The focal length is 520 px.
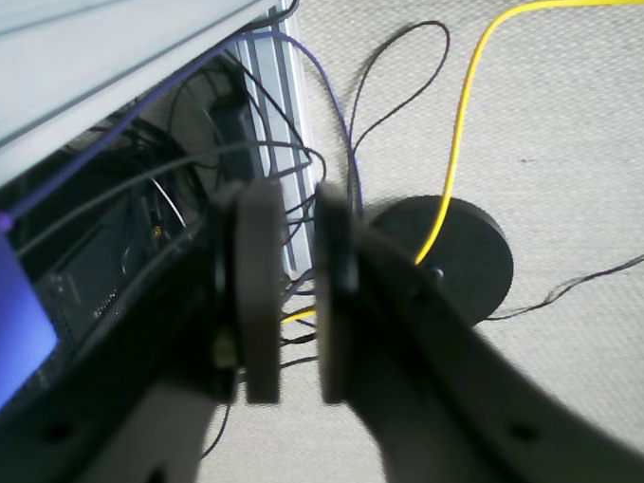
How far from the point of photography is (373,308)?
0.277 feet

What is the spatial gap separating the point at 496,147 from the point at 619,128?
138 mm

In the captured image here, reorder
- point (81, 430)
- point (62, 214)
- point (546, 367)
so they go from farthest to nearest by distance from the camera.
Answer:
point (546, 367) > point (62, 214) > point (81, 430)

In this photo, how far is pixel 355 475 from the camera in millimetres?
1051

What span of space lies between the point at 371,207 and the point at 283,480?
0.675 metres

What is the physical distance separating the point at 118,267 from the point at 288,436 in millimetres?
573

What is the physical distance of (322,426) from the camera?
98.0cm

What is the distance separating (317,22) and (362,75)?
0.265 feet

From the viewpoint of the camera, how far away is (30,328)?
0.145 metres

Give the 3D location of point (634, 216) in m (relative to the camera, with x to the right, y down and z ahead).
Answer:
(0.399, -0.031, 0.688)

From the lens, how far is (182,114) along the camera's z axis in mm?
684

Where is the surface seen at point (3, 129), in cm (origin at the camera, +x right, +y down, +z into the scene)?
(-10.0, -3.5, 15.8)

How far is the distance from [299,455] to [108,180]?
684 mm

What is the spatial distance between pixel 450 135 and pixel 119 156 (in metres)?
0.433

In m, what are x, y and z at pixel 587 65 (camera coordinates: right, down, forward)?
(0.296, -0.197, 0.600)

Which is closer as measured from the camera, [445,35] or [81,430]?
[81,430]

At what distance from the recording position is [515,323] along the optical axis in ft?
2.603

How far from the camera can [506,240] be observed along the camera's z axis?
0.723m

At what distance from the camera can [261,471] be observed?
1.075 metres

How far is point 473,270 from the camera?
2.413ft

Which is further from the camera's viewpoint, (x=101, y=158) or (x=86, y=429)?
(x=101, y=158)

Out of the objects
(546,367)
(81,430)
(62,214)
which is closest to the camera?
(81,430)
